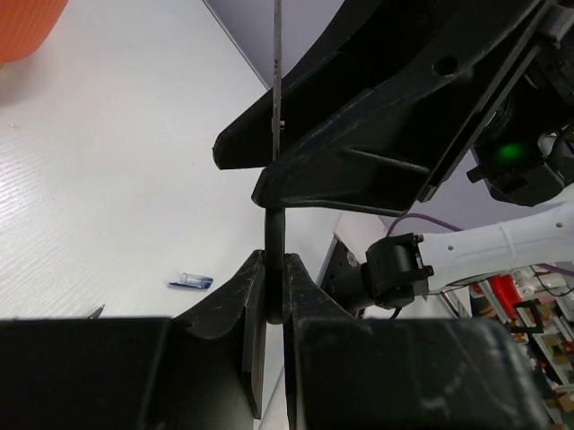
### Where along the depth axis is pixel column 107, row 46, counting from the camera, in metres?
0.395 metres

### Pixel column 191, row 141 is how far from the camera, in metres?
0.438 metres

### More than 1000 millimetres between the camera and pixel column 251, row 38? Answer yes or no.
No

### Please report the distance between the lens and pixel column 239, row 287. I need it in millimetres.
100 millimetres

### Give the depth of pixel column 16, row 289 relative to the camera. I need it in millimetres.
242 millimetres

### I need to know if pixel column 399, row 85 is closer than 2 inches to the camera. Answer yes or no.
No

